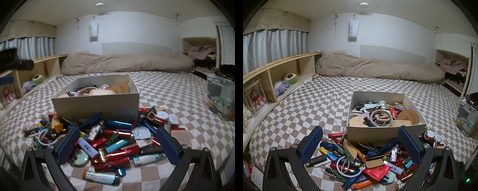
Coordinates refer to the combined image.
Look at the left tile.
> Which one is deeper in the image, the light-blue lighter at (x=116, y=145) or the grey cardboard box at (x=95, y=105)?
grey cardboard box
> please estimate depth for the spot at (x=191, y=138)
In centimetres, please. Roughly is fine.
20
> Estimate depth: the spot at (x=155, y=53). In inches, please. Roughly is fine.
49
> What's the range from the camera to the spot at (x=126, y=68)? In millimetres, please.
1039
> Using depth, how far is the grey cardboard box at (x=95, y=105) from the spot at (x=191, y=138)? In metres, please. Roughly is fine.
0.33
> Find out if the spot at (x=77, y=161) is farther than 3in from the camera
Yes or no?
Yes.
